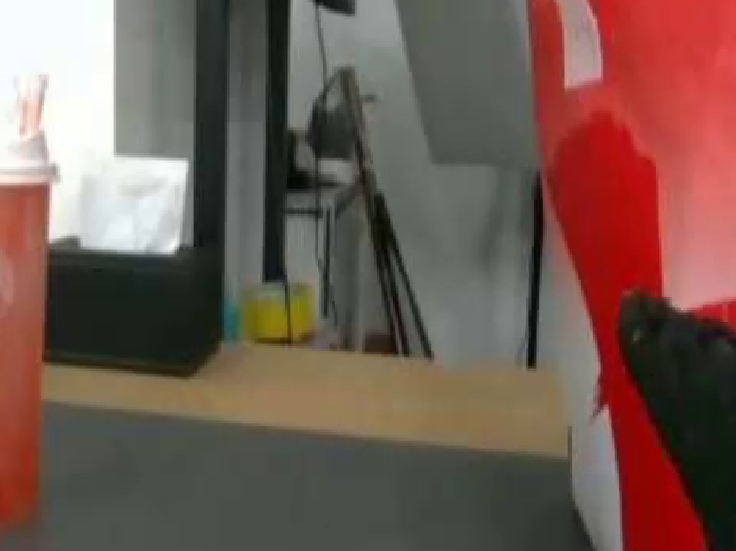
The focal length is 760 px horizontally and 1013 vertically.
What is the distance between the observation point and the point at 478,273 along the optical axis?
3424 mm

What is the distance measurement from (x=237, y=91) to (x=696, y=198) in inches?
43.49

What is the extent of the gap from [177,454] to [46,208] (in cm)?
20.9

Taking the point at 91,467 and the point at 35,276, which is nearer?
the point at 35,276

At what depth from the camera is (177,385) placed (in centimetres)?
77.3

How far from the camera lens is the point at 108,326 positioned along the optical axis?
80.5cm

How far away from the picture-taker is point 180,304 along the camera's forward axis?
0.801 m

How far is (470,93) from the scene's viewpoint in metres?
2.152

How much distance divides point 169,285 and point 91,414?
0.526ft

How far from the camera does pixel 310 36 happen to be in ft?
10.491

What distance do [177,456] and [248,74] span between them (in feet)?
2.995

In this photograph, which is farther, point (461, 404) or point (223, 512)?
point (461, 404)

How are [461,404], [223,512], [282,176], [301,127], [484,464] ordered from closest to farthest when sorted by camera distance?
[223,512], [484,464], [461,404], [282,176], [301,127]

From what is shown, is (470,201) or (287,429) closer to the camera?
(287,429)

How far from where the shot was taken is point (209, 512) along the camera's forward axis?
52.0 cm

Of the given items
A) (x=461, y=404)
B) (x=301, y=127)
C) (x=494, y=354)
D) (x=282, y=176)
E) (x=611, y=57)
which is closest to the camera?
(x=611, y=57)

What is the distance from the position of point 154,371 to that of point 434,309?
2694 millimetres

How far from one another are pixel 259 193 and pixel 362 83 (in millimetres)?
1846

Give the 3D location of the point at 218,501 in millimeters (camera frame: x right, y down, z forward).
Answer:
(-109, 123, 536)

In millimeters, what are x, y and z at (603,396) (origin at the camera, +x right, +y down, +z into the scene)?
(110, 44, 383)

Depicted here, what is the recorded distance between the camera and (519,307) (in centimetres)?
341.7

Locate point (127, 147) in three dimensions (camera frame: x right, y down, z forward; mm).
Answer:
(-329, -131, 1004)

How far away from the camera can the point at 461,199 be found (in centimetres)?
339.3
